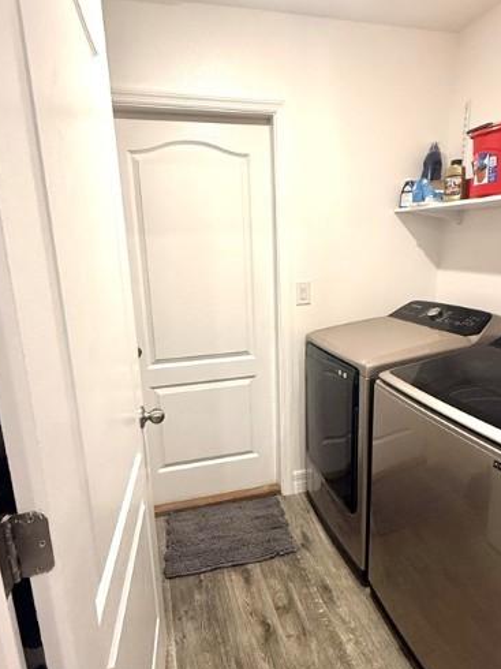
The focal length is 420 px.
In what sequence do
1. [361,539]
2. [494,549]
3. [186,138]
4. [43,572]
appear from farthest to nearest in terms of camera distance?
[186,138] → [361,539] → [494,549] → [43,572]

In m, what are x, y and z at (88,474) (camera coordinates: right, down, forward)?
(-0.26, 0.23, 0.68)

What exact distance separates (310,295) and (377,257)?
0.43 metres

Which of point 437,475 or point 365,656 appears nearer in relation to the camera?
point 437,475

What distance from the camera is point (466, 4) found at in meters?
1.89

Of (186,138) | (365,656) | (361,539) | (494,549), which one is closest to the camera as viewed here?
(494,549)

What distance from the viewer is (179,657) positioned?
148 cm

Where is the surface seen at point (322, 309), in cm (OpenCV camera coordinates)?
(39, -13, 225)

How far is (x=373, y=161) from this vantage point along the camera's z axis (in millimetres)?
2175

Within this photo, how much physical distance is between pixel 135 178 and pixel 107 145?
0.98 m

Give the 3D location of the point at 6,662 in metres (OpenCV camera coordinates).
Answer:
(-0.28, 0.38, 0.48)

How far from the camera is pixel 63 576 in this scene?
55cm

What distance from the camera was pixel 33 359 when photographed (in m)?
0.50

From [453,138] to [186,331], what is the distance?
5.61 feet

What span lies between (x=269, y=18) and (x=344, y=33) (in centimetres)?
37

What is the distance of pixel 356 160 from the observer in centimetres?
215

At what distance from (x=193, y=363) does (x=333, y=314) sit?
2.61 ft

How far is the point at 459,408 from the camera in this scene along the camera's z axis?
1135mm

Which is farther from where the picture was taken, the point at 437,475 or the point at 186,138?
the point at 186,138

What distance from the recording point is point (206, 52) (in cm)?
191

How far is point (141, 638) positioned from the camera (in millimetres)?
1028

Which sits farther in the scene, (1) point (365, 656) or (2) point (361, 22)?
(2) point (361, 22)

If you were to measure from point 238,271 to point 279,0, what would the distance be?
1167 mm
